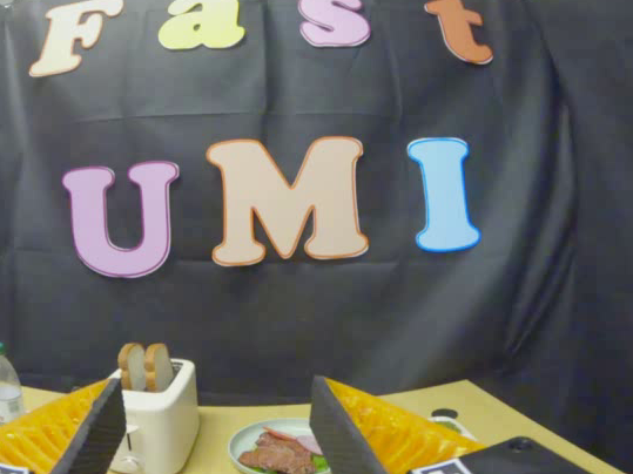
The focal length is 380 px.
What's the distance to point x=529, y=135 from the camera position? Answer in centimeters. Answer: 91.0cm
Locate a white toaster and estimate the distance from the camera (centimeters). Answer: x=155, y=428, 41.8cm
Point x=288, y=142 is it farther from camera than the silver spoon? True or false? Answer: not in view
Say the depth of point x=327, y=386. Answer in centimeters. Answer: 13.4cm
